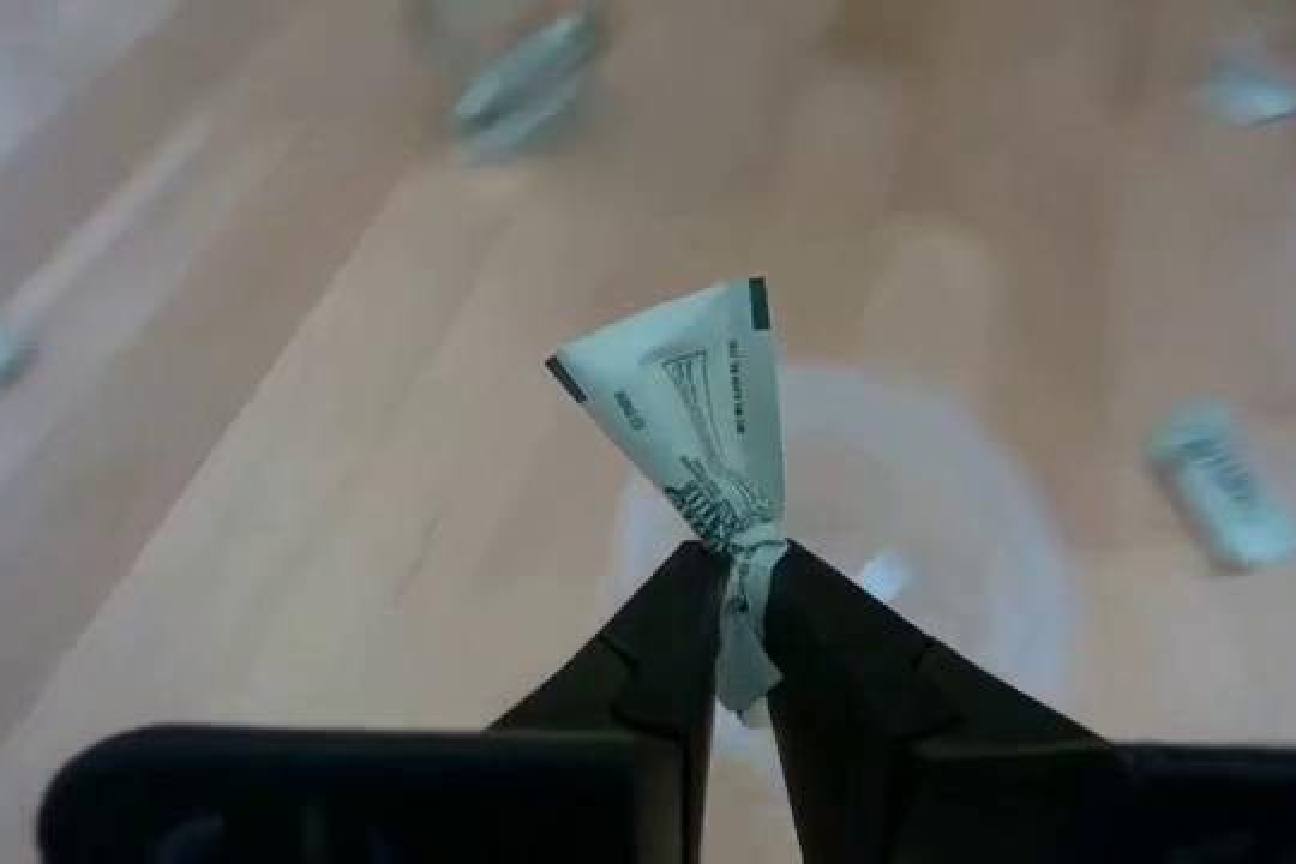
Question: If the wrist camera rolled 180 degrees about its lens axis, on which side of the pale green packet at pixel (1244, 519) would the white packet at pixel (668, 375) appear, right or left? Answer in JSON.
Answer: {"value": "right"}

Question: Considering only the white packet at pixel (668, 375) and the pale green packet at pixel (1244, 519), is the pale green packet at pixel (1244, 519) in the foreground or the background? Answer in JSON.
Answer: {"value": "the background"}

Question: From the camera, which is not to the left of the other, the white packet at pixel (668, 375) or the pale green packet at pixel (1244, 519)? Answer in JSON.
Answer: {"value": "the pale green packet"}

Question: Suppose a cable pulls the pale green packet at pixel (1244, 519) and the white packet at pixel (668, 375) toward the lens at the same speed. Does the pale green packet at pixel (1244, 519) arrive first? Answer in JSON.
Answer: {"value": "no"}

